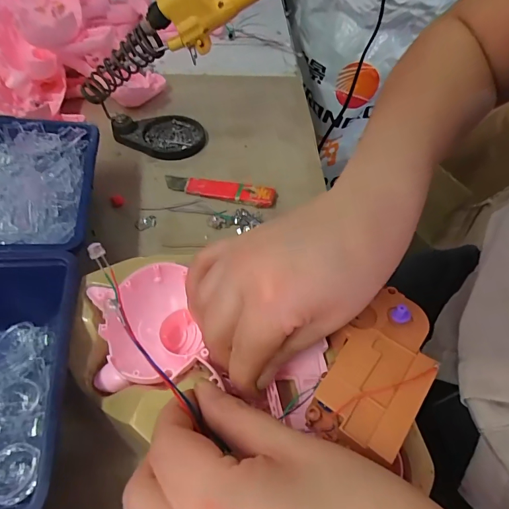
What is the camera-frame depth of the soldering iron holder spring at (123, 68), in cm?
35.0
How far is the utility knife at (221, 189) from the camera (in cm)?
35.3
